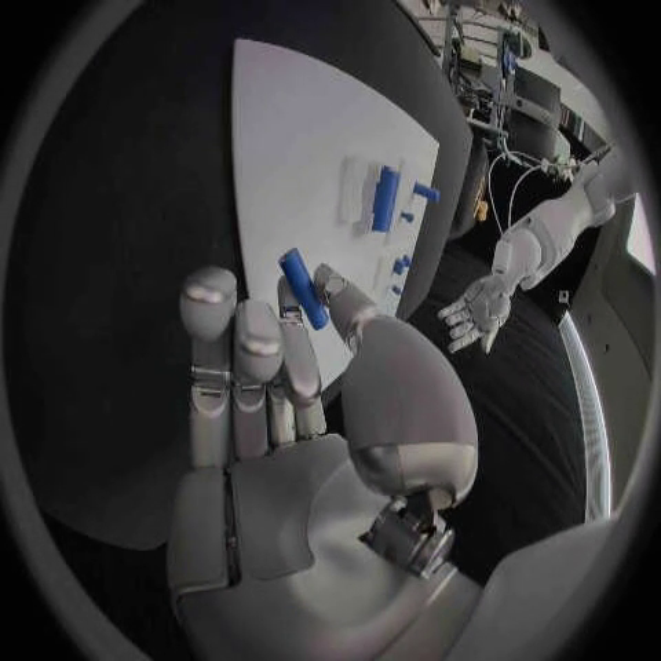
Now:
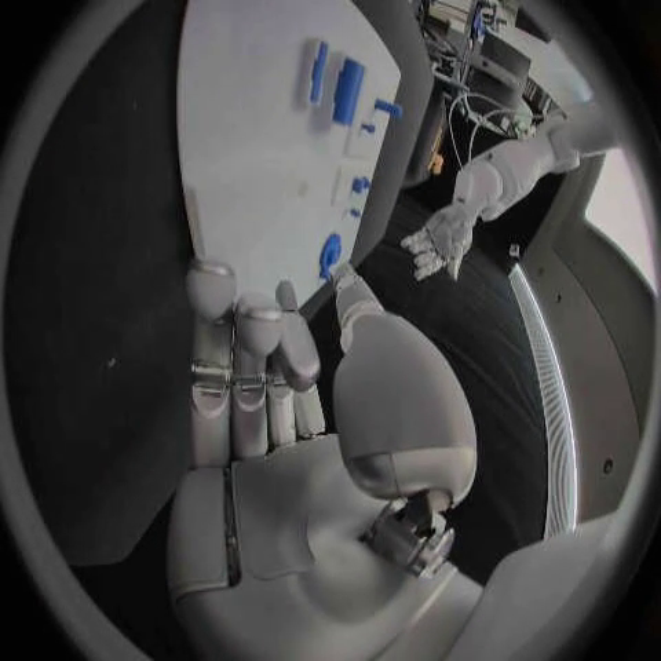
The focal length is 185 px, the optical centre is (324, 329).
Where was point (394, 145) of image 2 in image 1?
[435, 214]
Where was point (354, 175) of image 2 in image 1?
[395, 257]
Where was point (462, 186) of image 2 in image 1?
[500, 258]
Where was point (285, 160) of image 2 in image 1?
[330, 268]
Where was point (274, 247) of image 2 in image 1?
[320, 334]
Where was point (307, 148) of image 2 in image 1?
[350, 252]
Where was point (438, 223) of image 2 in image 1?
[477, 293]
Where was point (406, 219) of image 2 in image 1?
[453, 270]
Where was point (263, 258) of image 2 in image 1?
[310, 344]
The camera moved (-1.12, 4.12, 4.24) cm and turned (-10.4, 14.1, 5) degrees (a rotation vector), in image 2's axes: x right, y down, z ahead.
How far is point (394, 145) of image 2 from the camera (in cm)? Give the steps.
In image 1: (435, 214)
Lens distortion: too large to triangulate
Estimated depth ≈ 37.4 cm
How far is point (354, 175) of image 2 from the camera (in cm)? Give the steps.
In image 1: (395, 257)
Lens distortion: too large to triangulate
Estimated depth ≈ 28.2 cm
